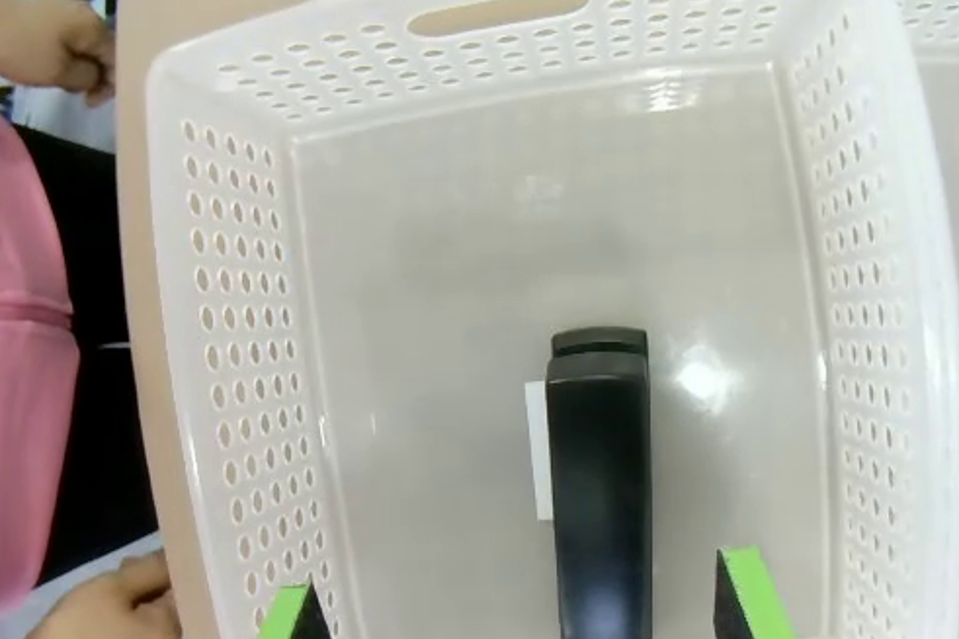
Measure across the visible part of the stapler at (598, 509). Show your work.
Physical size ≈ 2.9 cm
Edges: (551, 510), (650, 508)
Size in the image = √((650 − 551)² + (510 − 508)²) = 99 px
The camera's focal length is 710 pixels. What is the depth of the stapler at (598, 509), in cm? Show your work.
Distance = focal length × physical size ÷ size in the image = 710 × 2.9 ÷ 99 = 20.8 cm
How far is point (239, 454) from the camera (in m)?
0.215
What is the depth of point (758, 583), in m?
0.120
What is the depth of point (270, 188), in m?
0.245
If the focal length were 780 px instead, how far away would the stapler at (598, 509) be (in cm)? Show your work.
Distance = focal length × physical size ÷ size in the image = 780 × 2.9 ÷ 99 = 22.8 cm
